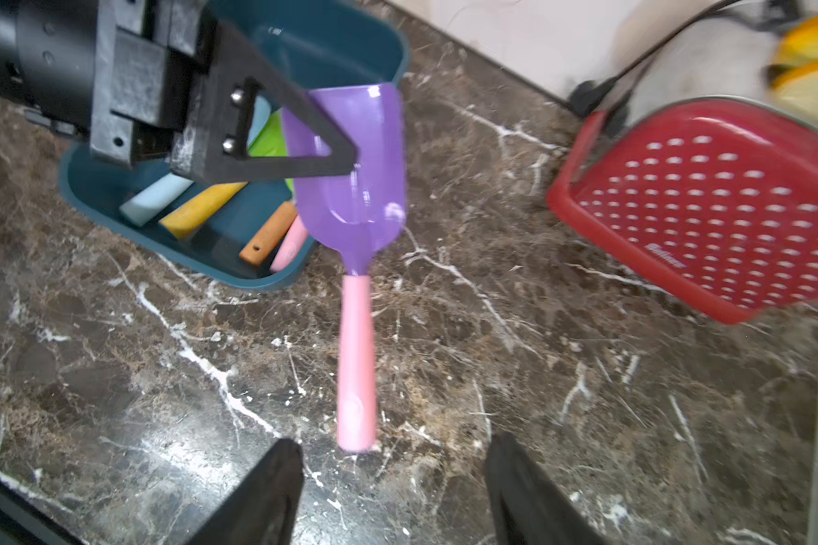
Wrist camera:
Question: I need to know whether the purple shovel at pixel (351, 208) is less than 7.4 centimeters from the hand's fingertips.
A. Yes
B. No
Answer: B

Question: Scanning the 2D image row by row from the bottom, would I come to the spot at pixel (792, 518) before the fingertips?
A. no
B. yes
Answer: B

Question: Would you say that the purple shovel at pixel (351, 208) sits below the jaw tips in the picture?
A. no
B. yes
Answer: A

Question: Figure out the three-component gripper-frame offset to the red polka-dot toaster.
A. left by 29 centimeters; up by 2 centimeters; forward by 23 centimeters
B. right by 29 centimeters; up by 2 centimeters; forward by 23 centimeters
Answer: B

